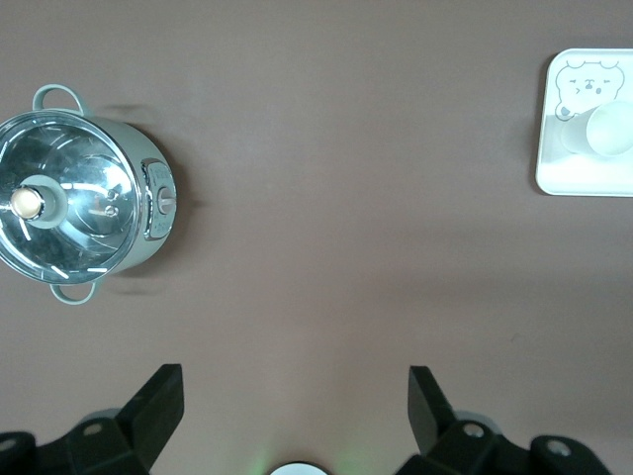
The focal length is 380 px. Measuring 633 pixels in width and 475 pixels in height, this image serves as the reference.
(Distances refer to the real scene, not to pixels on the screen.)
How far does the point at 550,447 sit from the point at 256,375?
65.6 centimetres

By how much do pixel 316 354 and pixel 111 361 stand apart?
385 millimetres

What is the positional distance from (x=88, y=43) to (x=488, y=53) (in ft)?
2.10

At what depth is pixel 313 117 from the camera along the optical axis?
24.47 inches

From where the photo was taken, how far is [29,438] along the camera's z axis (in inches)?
4.32

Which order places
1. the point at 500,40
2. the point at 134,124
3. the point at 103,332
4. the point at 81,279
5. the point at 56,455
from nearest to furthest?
the point at 56,455 < the point at 81,279 < the point at 500,40 < the point at 134,124 < the point at 103,332

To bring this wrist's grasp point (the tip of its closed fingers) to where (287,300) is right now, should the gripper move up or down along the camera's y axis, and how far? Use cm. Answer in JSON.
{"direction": "down", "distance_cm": 4.0}

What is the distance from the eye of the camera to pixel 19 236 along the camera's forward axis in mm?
549

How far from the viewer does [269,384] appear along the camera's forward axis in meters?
0.70

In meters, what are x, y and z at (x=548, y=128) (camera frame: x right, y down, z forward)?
(0.363, -0.180, 0.603)

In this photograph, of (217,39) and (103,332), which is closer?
(217,39)

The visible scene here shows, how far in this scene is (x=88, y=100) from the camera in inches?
24.90

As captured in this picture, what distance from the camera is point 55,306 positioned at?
2.282 feet

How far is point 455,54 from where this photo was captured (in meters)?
0.60

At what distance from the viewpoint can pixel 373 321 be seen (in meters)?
0.67

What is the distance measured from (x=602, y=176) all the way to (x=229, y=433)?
789mm

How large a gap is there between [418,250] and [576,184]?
10.66 inches

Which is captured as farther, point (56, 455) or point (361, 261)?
point (361, 261)

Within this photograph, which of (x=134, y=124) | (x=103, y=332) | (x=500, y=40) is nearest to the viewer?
(x=500, y=40)

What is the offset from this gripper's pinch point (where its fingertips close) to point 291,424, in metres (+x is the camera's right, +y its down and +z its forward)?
(-0.043, 0.278, 0.548)

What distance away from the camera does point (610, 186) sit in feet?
2.01

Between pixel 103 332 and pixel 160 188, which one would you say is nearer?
pixel 160 188

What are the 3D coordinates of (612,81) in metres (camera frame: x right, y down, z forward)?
(0.454, -0.248, 0.589)

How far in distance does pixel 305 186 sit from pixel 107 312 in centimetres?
42.7

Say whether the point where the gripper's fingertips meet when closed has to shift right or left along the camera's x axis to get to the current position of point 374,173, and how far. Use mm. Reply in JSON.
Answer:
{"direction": "right", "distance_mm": 100}

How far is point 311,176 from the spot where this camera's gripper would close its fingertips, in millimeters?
503

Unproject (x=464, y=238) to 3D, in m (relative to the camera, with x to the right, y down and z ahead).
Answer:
(0.243, -0.005, 0.642)
